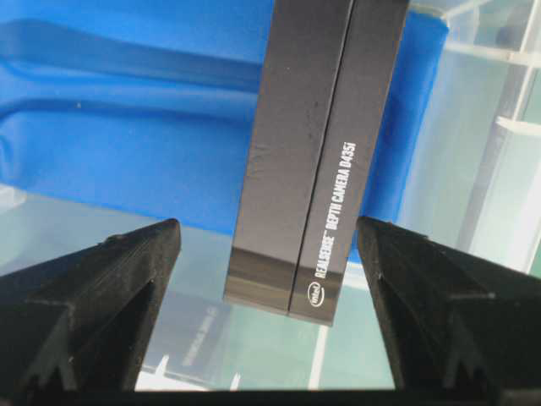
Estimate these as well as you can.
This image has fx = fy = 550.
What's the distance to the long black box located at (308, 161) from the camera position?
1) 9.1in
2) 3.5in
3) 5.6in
1)

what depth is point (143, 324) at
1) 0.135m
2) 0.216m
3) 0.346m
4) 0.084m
1)

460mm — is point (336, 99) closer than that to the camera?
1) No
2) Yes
2)

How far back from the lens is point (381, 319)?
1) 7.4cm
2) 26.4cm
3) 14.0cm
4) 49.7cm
3)

